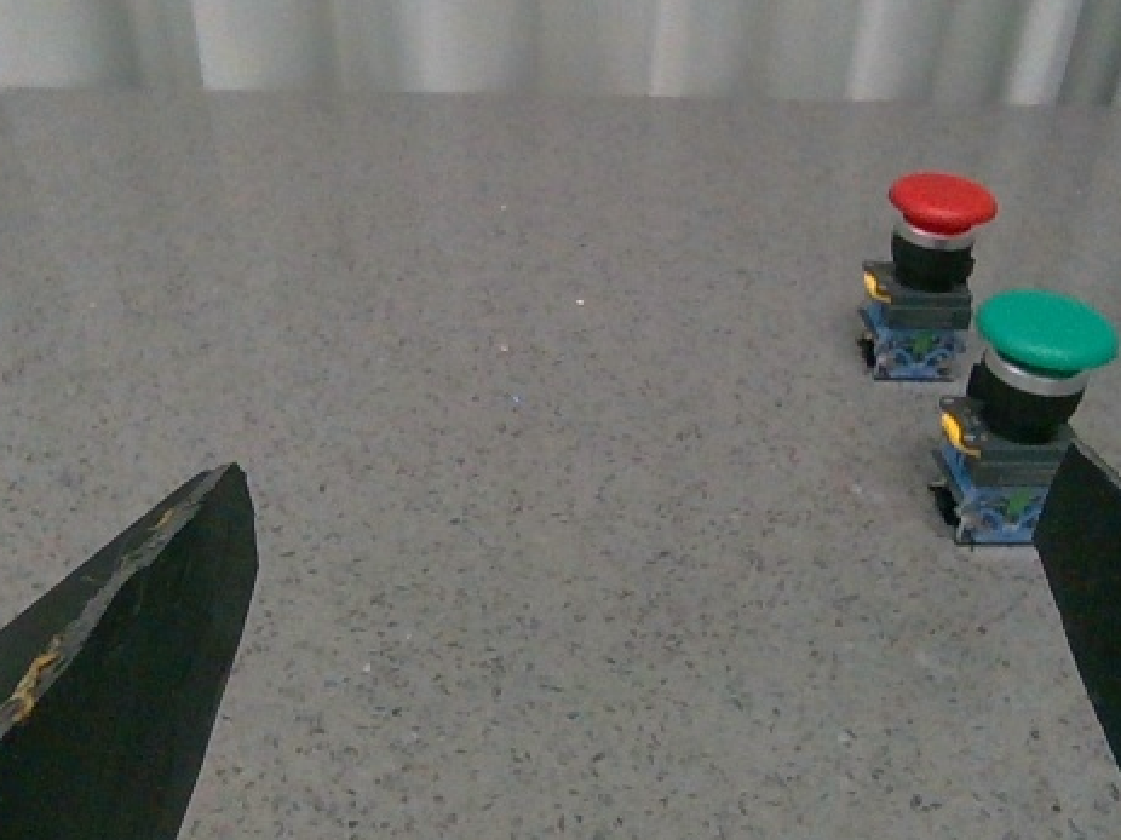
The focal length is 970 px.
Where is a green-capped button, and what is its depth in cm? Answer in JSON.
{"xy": [1054, 332], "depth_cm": 27.1}
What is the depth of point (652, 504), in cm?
31.7
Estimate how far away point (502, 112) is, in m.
0.638
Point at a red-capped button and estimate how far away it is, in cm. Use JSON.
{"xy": [945, 204], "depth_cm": 34.8}
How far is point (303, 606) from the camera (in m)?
0.279
